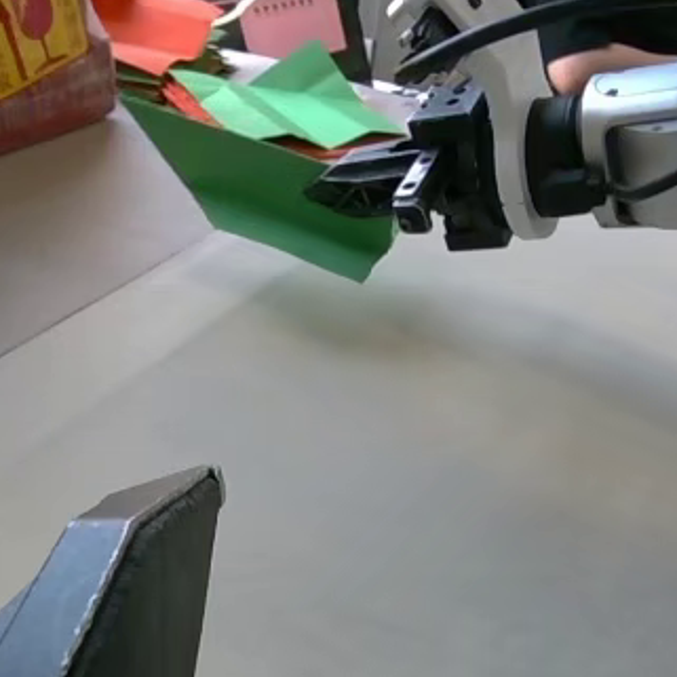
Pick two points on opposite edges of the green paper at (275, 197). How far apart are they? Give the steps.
True size ≈ 12.3 cm
Endpoints: (163, 154), (390, 242)
Size in pixels = √((390 - 163)² + (242 - 154)²) = 243 px
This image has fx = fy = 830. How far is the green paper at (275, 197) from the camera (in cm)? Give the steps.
Depth = focal length × true size / size in pixels = 830 × 12.3 / 243 = 42.0 cm
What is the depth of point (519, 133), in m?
0.335
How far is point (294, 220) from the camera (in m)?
0.406
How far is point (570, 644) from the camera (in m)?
0.258
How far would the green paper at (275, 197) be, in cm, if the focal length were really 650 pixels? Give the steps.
Depth = focal length × true size / size in pixels = 650 × 12.3 / 243 = 32.9 cm
